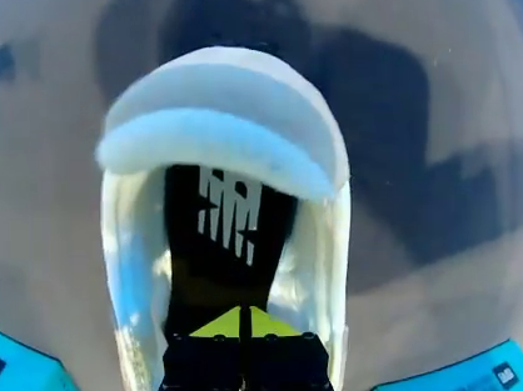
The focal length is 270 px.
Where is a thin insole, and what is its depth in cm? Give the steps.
Pixel: (205, 264)
Edge pixels: (170, 251), (282, 251)
Apparent size = 282 - 170 = 112 px
Real size ≈ 5.6 cm
Distance from the camera = focal length * real size / apparent size = 270 * 5.6 / 112 = 13.5 cm
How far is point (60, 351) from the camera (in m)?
0.229
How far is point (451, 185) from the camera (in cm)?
16.1
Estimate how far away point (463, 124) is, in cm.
14.4
